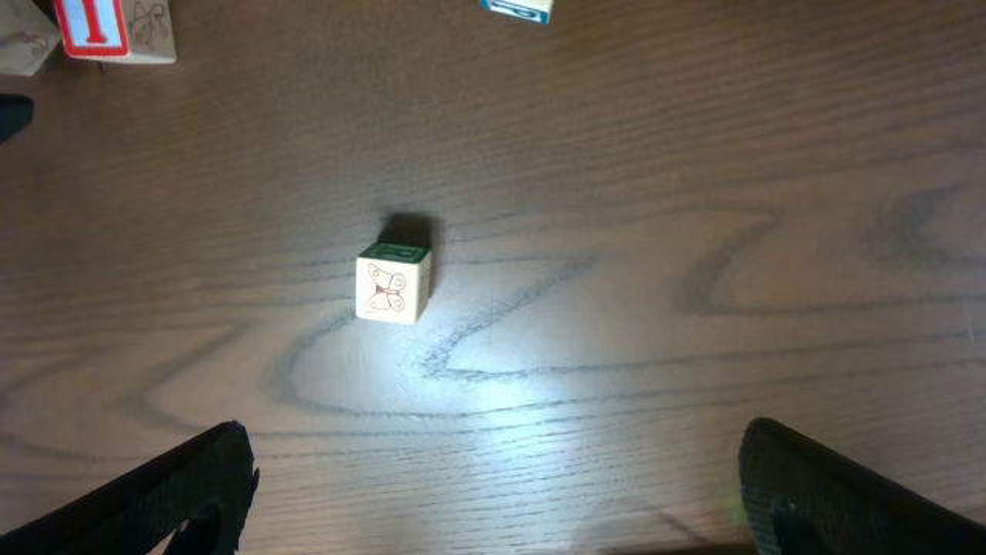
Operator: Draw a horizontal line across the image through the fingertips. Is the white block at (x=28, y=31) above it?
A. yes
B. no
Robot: A
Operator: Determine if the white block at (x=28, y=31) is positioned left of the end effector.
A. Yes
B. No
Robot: A
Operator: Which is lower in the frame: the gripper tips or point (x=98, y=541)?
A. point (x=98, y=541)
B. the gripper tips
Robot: A
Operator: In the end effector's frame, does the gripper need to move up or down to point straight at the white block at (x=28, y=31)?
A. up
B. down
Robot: A
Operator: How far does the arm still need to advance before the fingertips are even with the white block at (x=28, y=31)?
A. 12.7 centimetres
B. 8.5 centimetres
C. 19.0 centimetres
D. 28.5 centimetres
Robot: C
